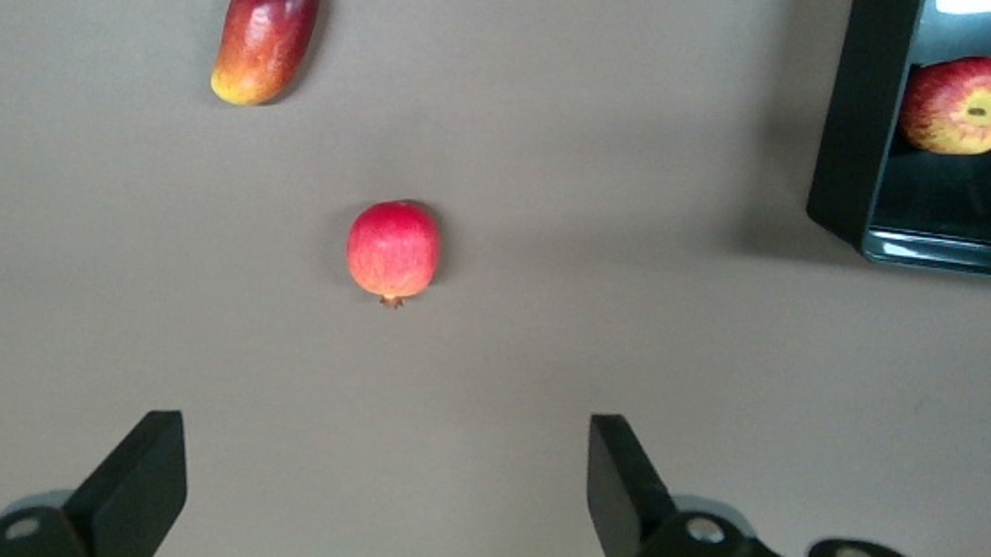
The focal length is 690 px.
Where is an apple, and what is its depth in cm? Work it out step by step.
Position in the image: (952, 103)
Edges: (944, 62), (944, 153)
Apparent size = 153 - 62 = 91 px
Actual size ≈ 6.7 cm
Distance = focal length * actual size / apparent size = 690 * 6.7 / 91 = 50.8 cm
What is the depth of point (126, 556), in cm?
12.3
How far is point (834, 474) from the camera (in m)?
0.618
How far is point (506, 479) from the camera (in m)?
0.639
